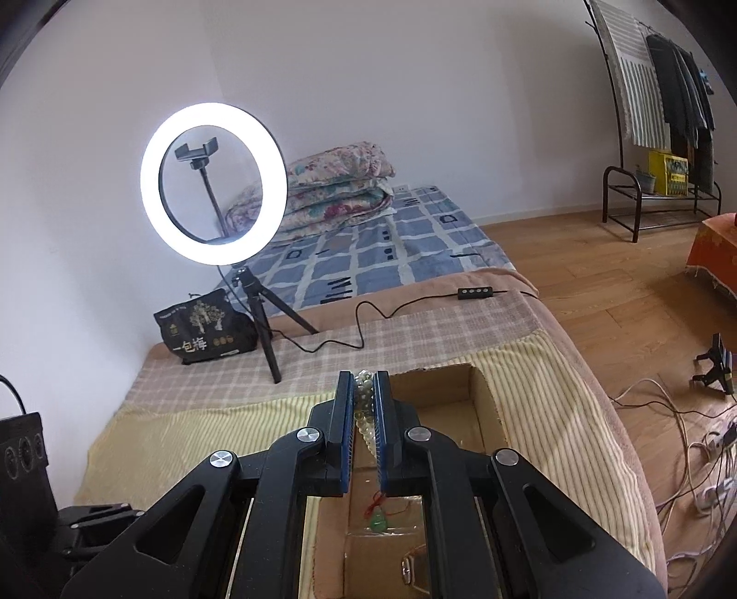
Who is nearer to the camera, pixel x=577, y=234 or the box @ x=484, y=396?
box @ x=484, y=396

Between pixel x=435, y=156 and pixel x=423, y=391, which is at greater depth?
pixel x=435, y=156

From where this photo was taken, how far away is pixel x=186, y=423? Use centimetres. Round it.
42

distance camera pixel x=381, y=530
Use centimetres. Round it.
22

